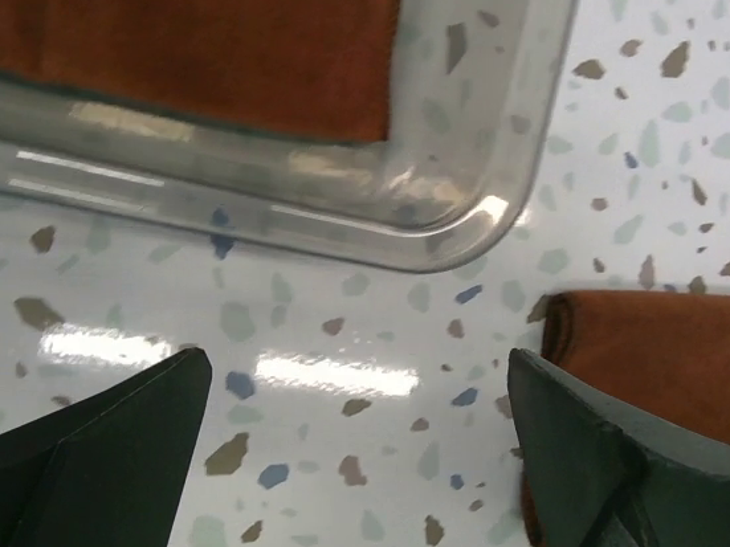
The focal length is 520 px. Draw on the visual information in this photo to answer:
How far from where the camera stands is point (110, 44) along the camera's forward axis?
0.635ft

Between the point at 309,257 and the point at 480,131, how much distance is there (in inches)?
4.32

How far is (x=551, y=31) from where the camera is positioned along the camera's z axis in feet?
0.879

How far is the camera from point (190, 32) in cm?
20.1

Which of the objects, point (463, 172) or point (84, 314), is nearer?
point (84, 314)

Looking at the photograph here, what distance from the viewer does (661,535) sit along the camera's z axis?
0.221 feet

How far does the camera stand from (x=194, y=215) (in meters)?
0.238

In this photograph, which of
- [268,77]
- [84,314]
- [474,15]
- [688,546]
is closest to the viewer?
[688,546]

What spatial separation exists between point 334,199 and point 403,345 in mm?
83

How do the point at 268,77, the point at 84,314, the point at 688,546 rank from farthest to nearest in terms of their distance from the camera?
the point at 84,314
the point at 268,77
the point at 688,546

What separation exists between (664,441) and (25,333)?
0.245 metres

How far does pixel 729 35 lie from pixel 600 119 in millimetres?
102

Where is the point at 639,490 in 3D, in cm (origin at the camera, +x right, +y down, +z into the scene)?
(4.0, 3.2, 7.3)

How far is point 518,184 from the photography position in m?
0.275

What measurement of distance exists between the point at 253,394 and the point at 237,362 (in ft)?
0.059

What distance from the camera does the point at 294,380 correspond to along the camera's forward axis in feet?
0.850

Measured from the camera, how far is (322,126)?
223 mm

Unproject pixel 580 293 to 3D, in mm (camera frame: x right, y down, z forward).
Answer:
(121, 11, 284)

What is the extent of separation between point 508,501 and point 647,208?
190 mm

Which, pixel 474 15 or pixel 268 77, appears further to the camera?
pixel 474 15

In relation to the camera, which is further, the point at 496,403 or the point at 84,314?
the point at 496,403

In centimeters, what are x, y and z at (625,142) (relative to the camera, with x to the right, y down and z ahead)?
(14.9, -7.5, 28.7)

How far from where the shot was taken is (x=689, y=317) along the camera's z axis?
0.293 m
